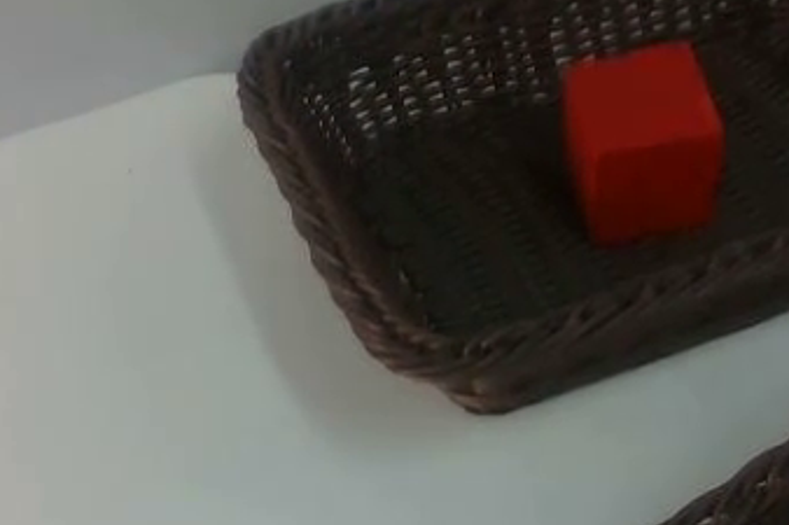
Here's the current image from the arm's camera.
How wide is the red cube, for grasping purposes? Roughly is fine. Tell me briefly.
Probably around 0.06 m.
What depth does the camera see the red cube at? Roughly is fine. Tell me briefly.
The camera is 0.53 m from the red cube.
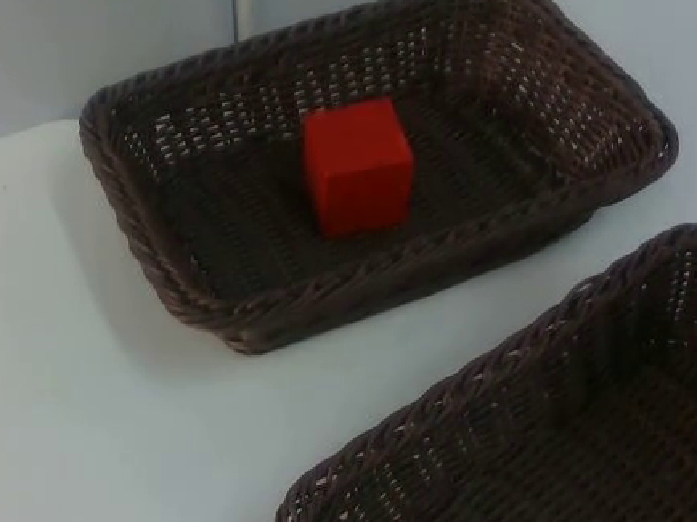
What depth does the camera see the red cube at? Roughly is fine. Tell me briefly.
The camera is 0.53 m from the red cube.
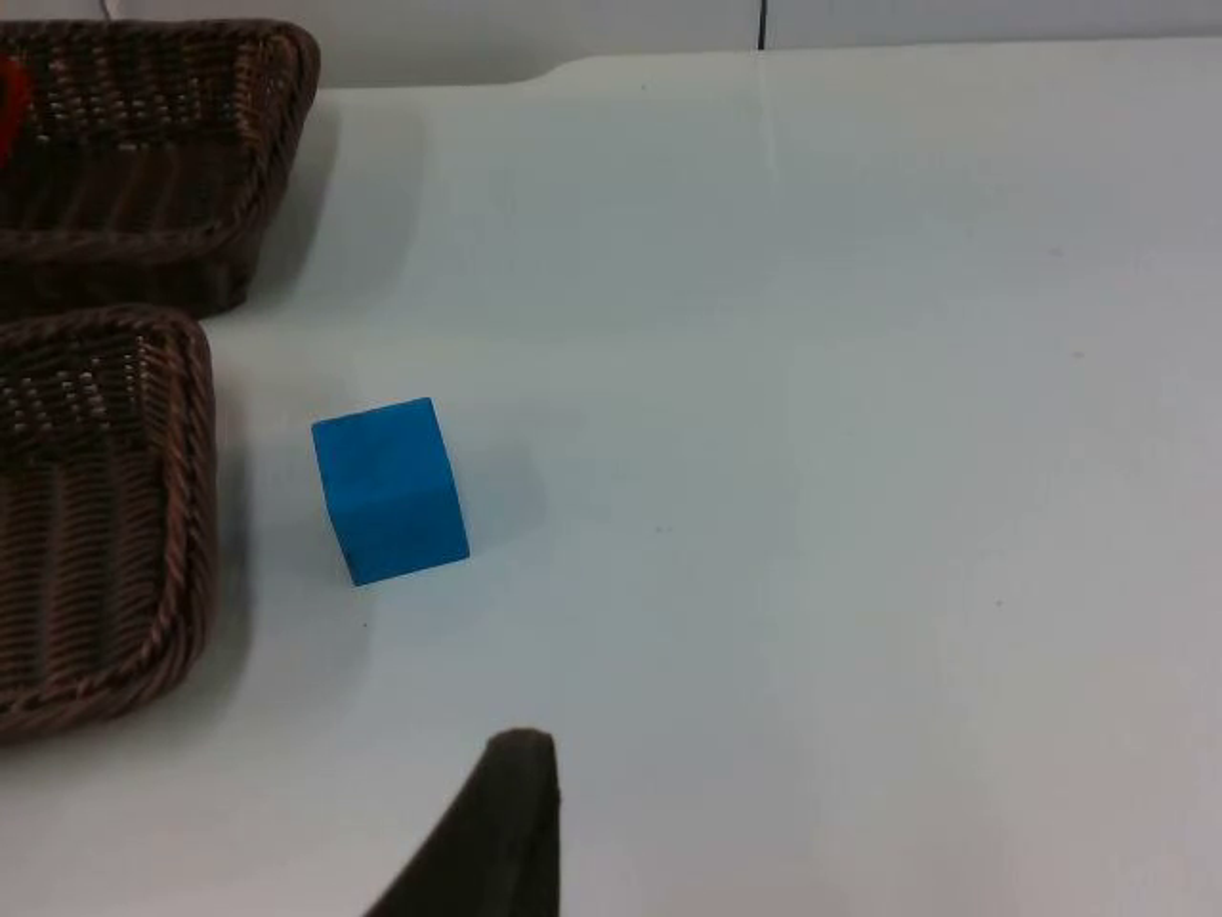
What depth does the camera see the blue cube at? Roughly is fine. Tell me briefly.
The camera is 0.45 m from the blue cube.
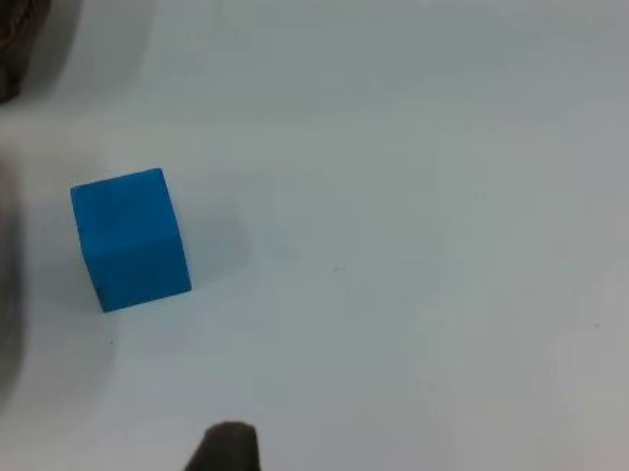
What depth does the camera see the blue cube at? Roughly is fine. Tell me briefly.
The camera is 0.45 m from the blue cube.
